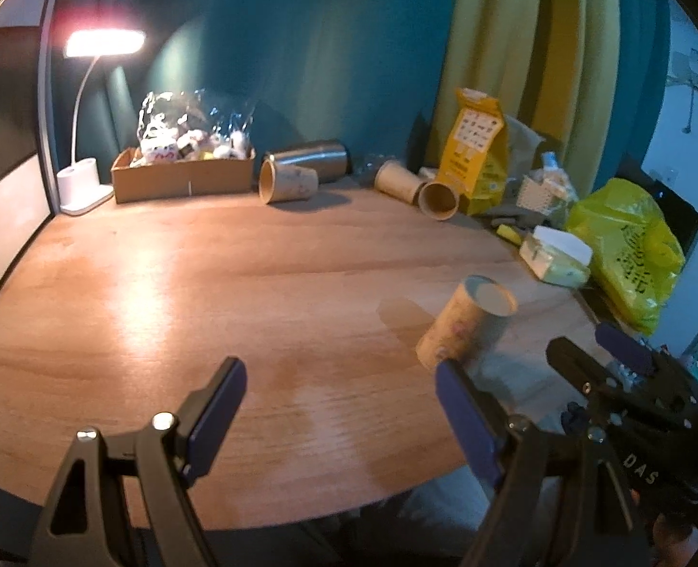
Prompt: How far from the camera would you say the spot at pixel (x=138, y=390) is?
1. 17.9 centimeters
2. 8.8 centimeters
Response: 1

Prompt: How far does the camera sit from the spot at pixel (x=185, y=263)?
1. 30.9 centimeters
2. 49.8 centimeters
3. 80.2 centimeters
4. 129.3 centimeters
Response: 1

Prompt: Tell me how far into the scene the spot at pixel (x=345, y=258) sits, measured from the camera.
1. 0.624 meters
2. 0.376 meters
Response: 2

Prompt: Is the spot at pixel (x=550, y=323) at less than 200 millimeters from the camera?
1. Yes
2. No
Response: 2

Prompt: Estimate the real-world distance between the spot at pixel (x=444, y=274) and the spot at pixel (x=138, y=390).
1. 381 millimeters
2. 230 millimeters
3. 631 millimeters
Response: 1

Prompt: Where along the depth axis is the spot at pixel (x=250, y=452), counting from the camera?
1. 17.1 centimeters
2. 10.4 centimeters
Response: 1

